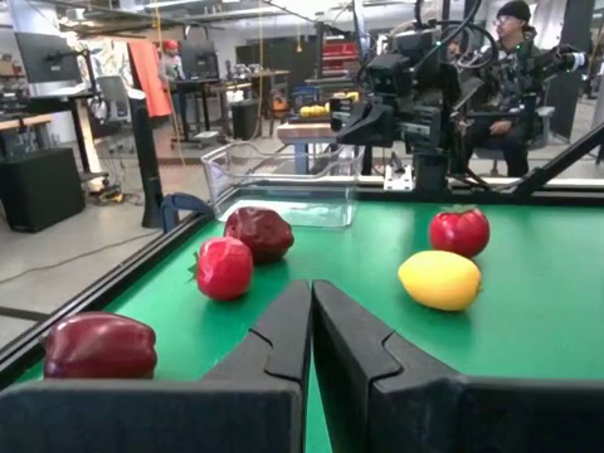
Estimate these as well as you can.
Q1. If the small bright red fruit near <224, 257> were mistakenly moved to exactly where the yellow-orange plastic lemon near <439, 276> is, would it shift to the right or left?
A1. right

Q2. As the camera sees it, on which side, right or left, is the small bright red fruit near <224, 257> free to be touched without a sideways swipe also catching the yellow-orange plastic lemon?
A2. left

